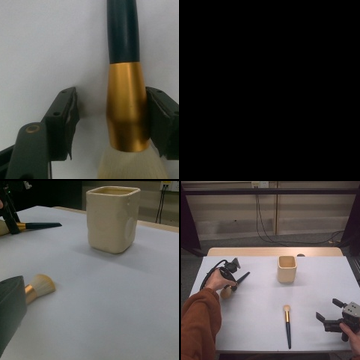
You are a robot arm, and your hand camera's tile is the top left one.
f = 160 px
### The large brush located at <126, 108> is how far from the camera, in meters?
0.073 m.

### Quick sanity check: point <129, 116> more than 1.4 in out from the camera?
Yes.

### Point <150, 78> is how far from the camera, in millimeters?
105 mm.

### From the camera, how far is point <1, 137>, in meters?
0.116 m.

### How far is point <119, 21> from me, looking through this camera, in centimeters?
7.6 cm.

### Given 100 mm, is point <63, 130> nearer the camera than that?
Yes.

